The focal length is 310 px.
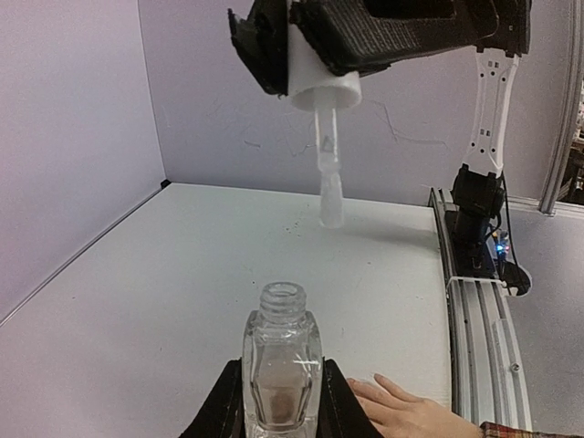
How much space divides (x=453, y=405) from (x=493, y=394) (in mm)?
51

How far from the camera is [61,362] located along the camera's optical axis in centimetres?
33.5

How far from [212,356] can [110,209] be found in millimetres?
531

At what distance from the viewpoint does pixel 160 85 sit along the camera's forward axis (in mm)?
771

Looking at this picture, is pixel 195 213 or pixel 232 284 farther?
pixel 195 213

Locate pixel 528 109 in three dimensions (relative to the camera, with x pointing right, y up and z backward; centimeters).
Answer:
(53.4, 22.7, -50.7)

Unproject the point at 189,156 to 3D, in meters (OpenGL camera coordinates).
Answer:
(-0.272, 0.163, -0.855)

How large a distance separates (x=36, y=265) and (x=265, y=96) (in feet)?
2.12

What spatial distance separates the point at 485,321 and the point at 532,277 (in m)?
0.16

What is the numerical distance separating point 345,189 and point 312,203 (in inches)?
4.05

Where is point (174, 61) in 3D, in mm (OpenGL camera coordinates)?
(-290, 402, -723)

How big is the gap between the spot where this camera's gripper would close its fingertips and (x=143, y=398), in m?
0.32

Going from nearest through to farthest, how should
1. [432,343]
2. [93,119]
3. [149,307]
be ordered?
[432,343]
[149,307]
[93,119]

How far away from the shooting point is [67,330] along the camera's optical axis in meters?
0.39

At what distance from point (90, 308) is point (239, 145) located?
528mm

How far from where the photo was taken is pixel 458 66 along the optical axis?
1.729 feet

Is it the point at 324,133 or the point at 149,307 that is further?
the point at 149,307

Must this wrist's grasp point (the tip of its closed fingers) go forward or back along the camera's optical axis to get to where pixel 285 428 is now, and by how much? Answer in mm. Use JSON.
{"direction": "back", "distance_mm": 27}

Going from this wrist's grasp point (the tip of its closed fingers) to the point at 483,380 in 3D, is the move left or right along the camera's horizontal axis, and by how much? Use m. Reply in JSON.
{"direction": "right", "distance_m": 0.236}

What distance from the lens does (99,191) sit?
2.192ft

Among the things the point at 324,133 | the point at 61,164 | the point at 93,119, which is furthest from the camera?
the point at 93,119

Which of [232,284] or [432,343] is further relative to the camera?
[232,284]

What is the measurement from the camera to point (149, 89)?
2.575 feet

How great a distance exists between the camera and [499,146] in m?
0.38

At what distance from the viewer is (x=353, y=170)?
0.72 m

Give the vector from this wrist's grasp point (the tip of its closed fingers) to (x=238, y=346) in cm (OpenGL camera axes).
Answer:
(-6.0, -12.2, -28.5)

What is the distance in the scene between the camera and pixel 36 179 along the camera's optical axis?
0.49 m
